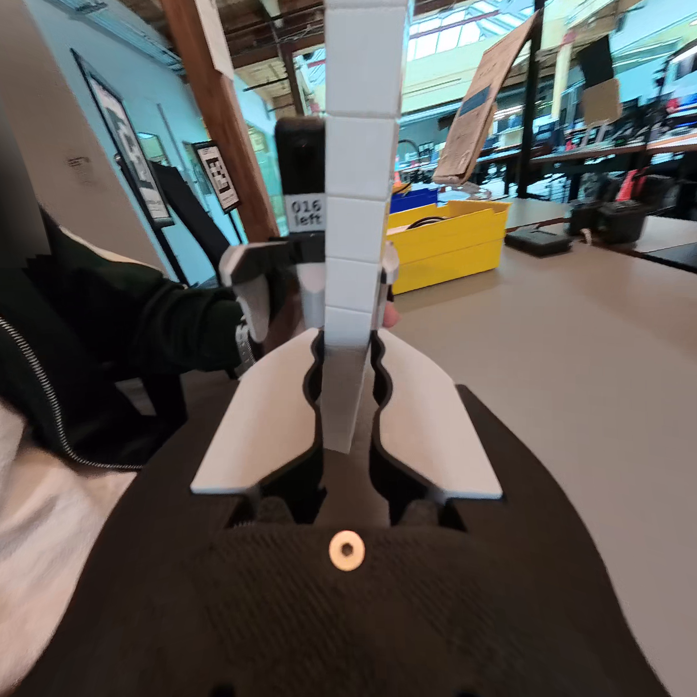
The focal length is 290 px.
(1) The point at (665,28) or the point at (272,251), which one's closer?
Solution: The point at (272,251)
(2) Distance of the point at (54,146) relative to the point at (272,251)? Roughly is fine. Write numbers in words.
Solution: Fifteen feet
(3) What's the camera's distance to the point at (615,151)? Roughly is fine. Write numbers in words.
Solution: Six feet
